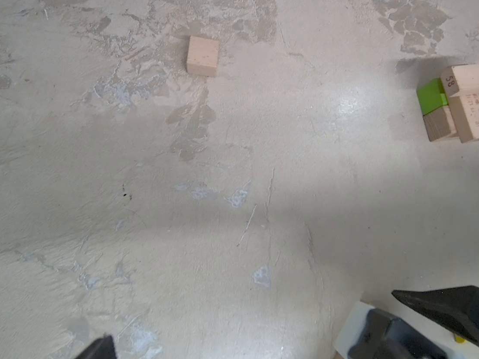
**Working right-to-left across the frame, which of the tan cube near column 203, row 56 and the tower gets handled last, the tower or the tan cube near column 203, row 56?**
the tan cube

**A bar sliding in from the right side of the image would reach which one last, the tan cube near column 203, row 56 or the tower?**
the tan cube

